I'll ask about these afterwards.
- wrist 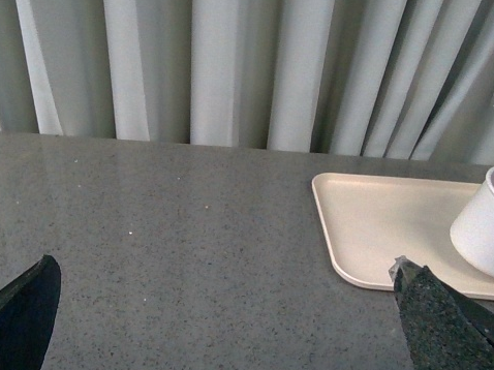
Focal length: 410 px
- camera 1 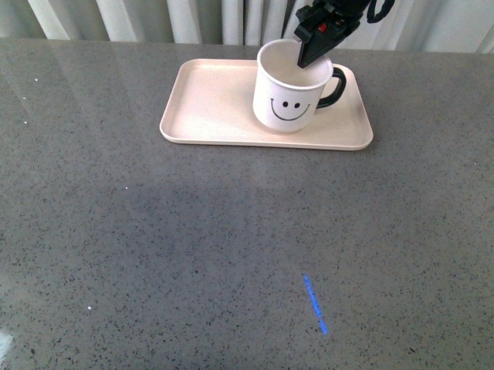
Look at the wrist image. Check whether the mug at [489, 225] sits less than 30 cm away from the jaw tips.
nope
